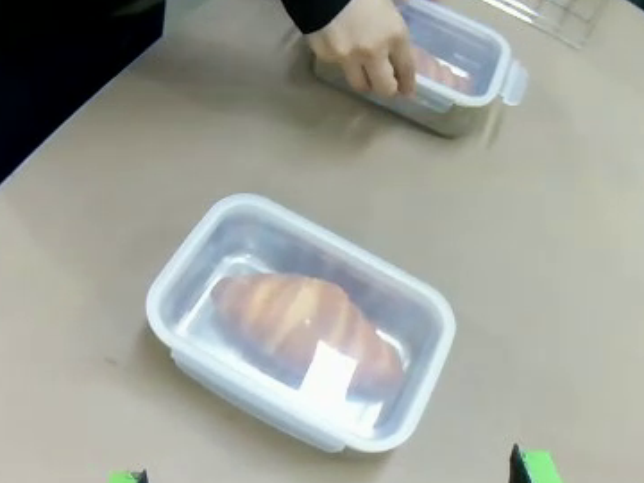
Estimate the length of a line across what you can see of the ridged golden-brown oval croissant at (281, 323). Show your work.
Physical size ≈ 12.8 cm
Edge pixels: (216, 310), (390, 346)
Apparent size = √((390 - 216)² + (346 - 310)²) = 178 px
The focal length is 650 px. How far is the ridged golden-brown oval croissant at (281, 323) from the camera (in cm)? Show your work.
Depth = focal length × physical size / apparent size = 650 × 12.8 / 178 = 46.7 cm
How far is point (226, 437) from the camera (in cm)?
43.3
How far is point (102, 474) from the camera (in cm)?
40.0
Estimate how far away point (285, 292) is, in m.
0.451
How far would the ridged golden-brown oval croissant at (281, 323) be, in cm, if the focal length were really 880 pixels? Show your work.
Depth = focal length × physical size / apparent size = 880 × 12.8 / 178 = 63.3 cm
